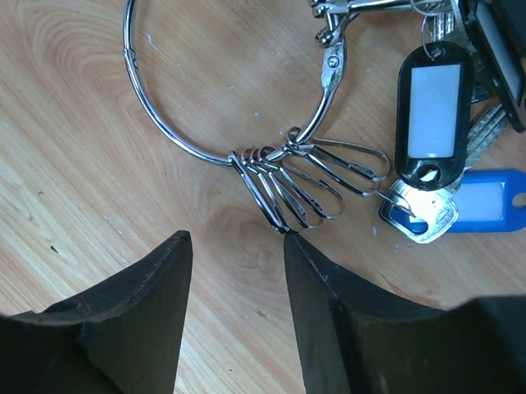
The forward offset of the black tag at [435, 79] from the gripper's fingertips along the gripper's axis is 2 centimeters.
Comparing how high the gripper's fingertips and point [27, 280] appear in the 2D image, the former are higher.
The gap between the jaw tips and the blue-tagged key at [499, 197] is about 10 centimeters.
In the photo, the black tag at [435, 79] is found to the right of the gripper.
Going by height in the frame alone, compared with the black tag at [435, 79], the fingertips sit lower.
